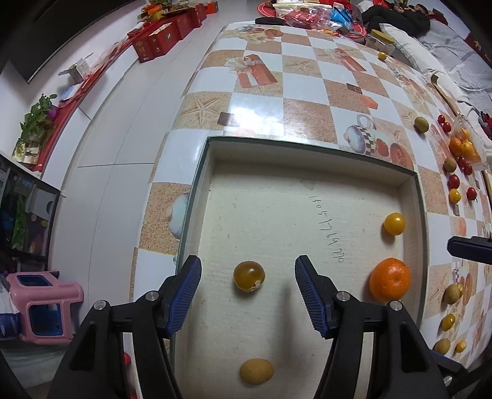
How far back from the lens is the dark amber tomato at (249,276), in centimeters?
12.8 centimeters or so.
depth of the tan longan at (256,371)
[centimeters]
That's 10.3 centimeters.
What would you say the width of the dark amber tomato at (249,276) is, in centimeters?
Somewhere near 2.3 centimeters.
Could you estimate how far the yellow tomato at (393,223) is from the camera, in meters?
That's 0.137 meters.
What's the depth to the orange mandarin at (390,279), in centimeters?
About 11.1 centimeters.
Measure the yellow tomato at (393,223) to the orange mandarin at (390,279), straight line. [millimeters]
Around 54 millimeters.
